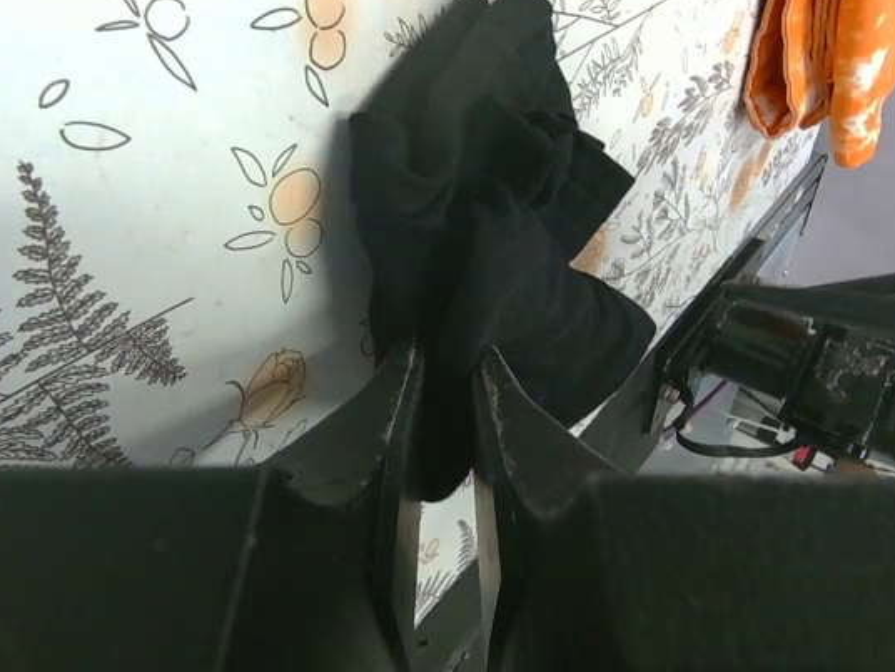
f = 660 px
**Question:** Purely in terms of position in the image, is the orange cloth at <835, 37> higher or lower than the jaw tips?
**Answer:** higher

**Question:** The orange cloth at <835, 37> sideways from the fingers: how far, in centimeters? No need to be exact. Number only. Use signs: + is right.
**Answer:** +20

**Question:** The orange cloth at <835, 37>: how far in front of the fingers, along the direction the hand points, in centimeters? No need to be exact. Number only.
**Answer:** 23

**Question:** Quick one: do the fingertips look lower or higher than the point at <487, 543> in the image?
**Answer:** higher

